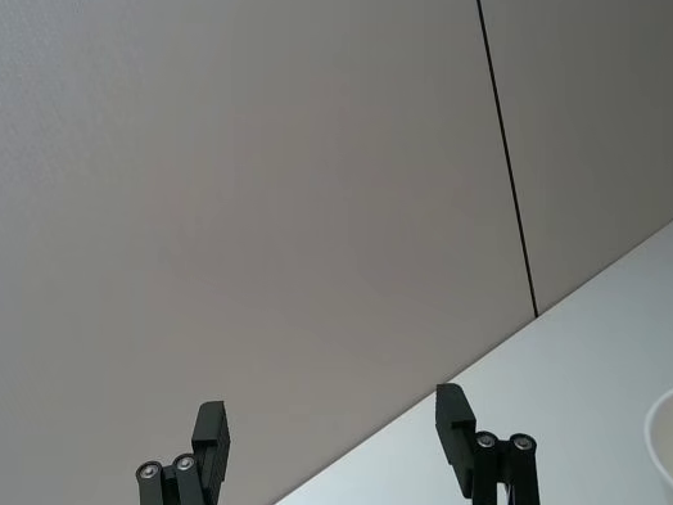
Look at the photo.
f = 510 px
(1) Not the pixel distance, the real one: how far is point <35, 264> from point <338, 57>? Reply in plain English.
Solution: ~0.239 m
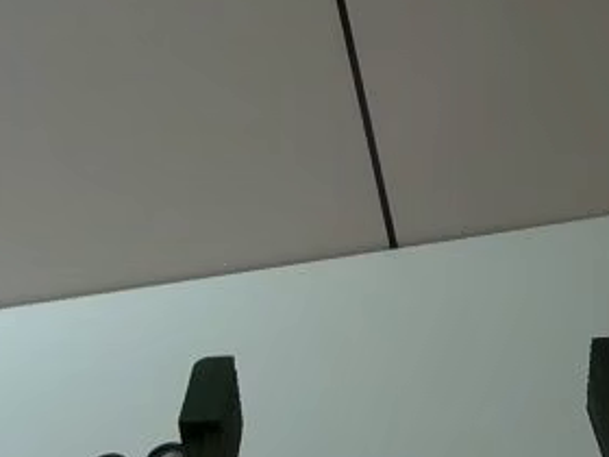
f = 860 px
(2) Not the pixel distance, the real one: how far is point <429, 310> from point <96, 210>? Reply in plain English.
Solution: ~0.204 m
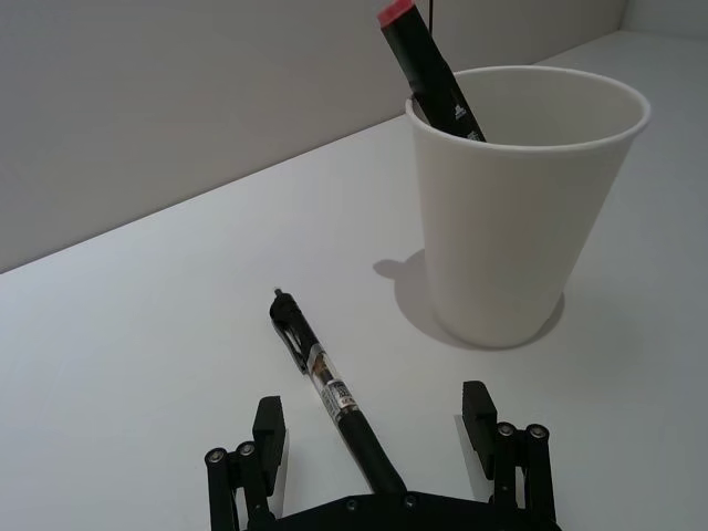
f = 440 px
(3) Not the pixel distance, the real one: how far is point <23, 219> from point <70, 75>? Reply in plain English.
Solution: ~0.103 m
